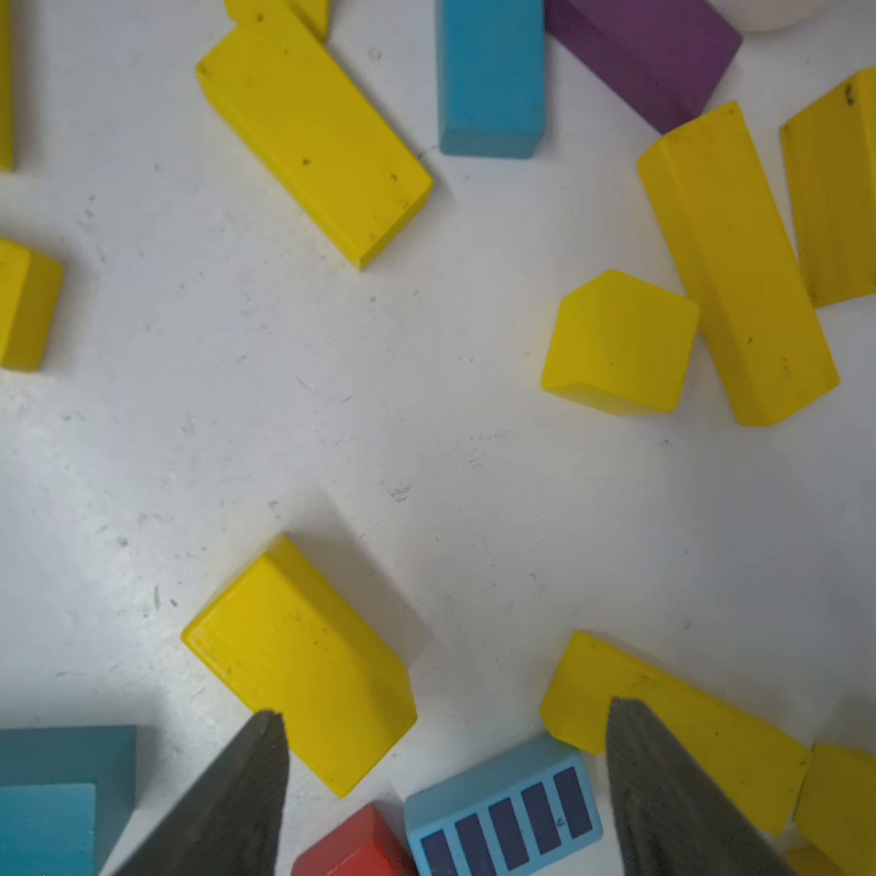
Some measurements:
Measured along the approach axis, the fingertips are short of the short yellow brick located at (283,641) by 3.8 centimetres.
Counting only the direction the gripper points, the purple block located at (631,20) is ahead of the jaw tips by 13.3 centimetres.
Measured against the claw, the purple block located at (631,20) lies right.
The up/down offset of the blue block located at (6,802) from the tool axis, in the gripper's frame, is 4.4 centimetres down.
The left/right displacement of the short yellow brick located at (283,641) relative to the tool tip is 3.8 centimetres left.
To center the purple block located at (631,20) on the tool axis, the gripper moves 6.3 centimetres right and 12.6 centimetres up.
